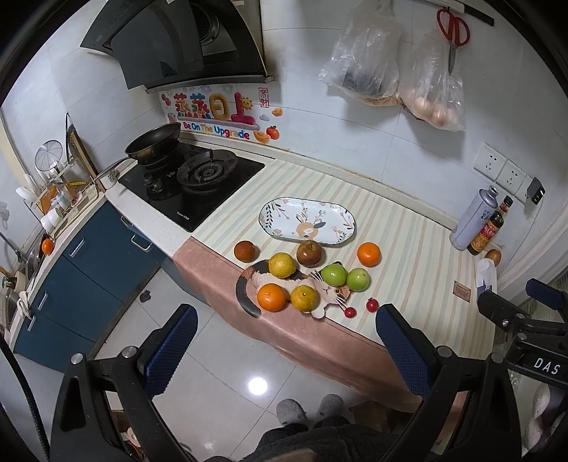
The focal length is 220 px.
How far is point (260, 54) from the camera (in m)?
0.446
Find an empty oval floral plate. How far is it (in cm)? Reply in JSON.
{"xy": [306, 221], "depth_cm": 64.2}
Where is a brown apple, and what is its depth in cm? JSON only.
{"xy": [309, 253], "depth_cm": 52.2}
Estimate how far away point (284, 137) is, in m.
0.770
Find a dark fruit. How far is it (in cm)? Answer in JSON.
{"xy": [245, 251], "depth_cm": 54.0}
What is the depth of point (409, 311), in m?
0.468
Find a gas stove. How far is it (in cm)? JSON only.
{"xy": [191, 185], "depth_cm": 70.6}
